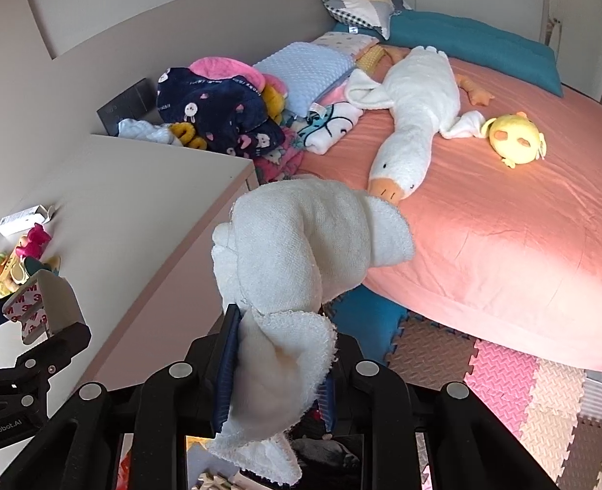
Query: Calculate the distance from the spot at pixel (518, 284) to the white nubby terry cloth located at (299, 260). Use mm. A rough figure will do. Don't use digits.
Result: seven hundred eighty-nine millimetres
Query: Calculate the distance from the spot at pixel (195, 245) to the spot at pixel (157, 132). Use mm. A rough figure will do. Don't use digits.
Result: three hundred forty-seven millimetres
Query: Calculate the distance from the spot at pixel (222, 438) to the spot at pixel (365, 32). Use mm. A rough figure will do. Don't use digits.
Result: one thousand seven hundred eighty-seven millimetres
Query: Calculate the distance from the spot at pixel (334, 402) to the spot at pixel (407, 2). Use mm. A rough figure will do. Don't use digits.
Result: two thousand nine hundred five millimetres
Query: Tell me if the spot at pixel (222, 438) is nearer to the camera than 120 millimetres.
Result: yep
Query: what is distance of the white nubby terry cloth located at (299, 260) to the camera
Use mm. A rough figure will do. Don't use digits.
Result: one hundred five millimetres
